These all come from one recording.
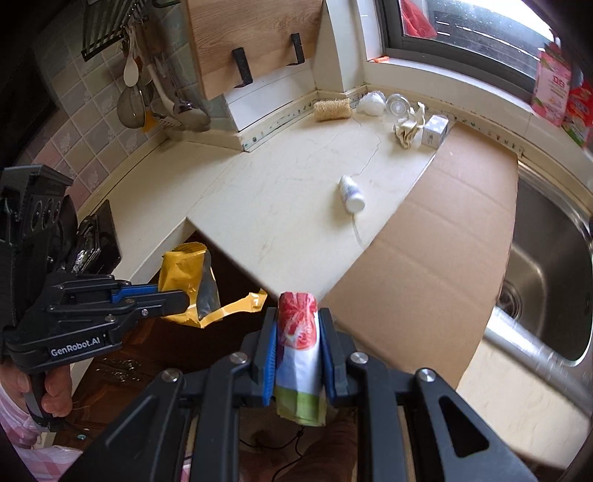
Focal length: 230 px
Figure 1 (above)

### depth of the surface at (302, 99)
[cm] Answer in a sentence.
It's roughly 45.9 centimeters from the lens.

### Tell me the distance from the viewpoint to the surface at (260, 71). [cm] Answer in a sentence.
The depth is 32.6 centimeters.

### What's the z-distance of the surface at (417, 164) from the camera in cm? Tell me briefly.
Estimated at 30.8 centimeters.

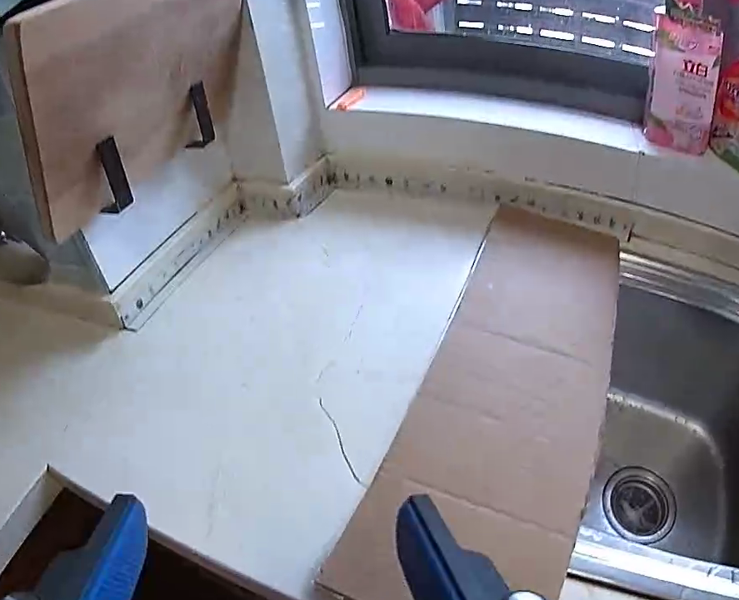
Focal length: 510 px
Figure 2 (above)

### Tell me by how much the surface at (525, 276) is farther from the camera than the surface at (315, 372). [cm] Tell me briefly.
7.8 centimeters, approximately.

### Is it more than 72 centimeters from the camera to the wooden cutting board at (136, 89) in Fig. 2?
no

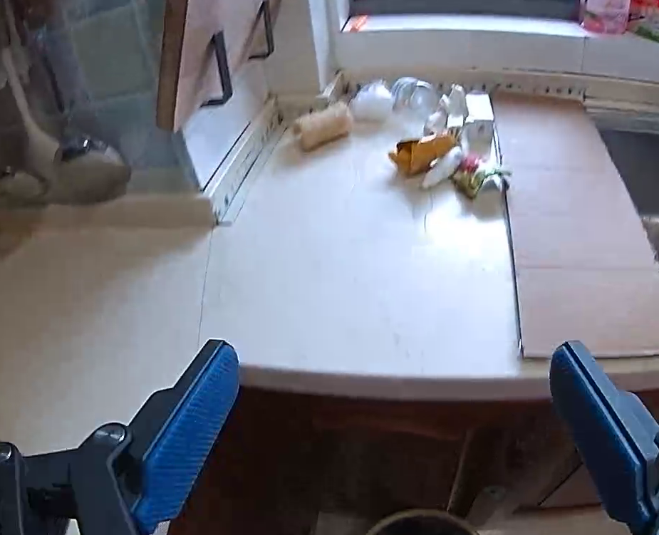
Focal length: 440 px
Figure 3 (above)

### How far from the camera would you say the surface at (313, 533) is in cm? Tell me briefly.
84.2 centimeters from the camera.

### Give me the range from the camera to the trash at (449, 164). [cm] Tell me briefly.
Approximately 49.4 centimeters.

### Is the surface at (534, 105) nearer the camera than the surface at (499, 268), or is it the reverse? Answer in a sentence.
The surface at (499, 268) is nearer the lens.

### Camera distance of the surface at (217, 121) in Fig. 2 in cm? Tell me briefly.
About 59.4 centimeters from the camera.

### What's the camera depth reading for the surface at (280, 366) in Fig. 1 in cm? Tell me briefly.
Estimated at 8.8 centimeters.

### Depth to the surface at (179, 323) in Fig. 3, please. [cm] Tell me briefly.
41.3 centimeters, roughly.

